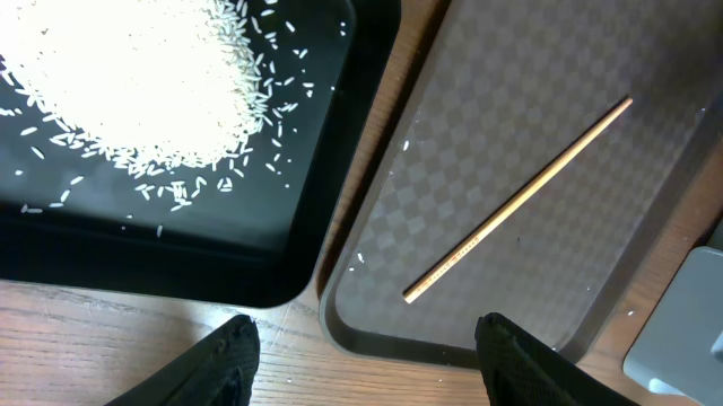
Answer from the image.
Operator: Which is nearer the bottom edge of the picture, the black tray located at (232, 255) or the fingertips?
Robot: the fingertips
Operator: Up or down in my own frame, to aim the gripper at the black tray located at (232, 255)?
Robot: down
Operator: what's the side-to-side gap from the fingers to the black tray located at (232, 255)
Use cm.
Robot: left by 8.3 cm
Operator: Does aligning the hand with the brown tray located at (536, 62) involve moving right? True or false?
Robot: true
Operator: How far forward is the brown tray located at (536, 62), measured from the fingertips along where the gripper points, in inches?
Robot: ~8.0 in
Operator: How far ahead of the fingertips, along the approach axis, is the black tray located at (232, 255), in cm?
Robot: ~12.2 cm
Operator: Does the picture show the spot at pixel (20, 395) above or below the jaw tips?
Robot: below
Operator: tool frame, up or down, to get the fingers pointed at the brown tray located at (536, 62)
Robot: up
